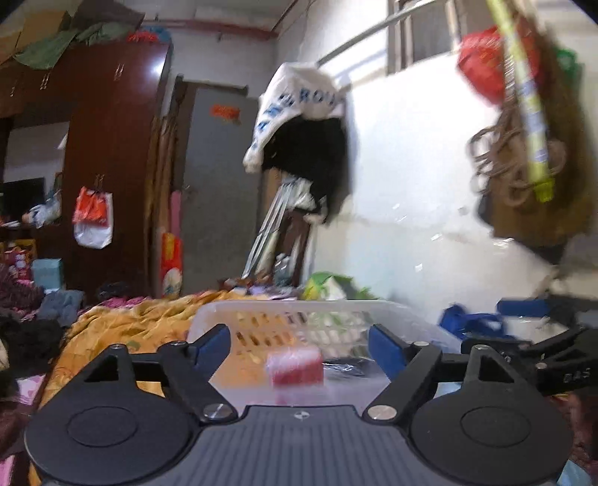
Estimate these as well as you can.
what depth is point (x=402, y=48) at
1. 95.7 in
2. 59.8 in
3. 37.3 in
3
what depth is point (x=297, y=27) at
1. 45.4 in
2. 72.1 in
2
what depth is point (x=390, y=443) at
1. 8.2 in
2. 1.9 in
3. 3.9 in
2
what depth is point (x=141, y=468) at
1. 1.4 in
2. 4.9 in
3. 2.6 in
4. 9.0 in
1
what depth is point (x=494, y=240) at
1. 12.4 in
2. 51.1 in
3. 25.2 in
3
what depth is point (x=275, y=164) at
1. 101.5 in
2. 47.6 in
2
